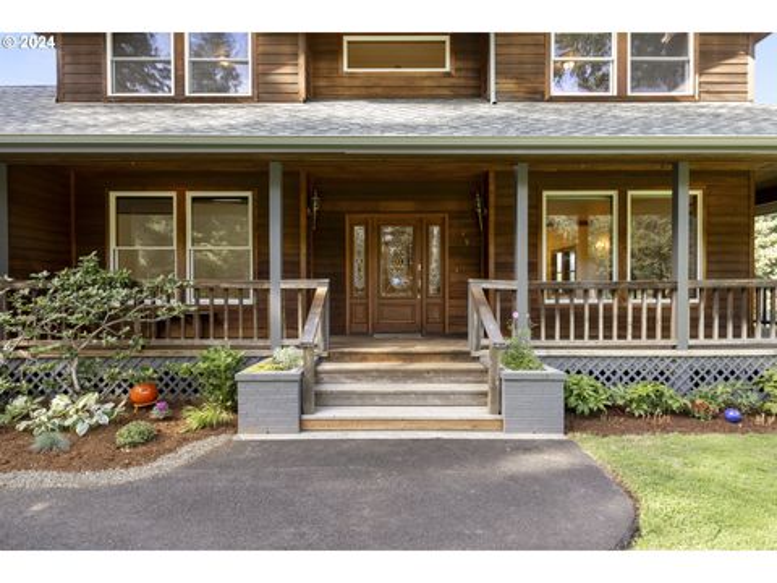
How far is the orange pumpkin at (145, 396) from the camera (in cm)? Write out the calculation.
Edge pixels: (128, 394), (158, 394)
Physical size ≈ 35.0 cm
Size in pixels = 158 - 128 = 30 px
Focal length ≈ 520 px
Depth = focal length * physical size / size in pixels = 520 * 35.0 / 30 = 606.7 cm
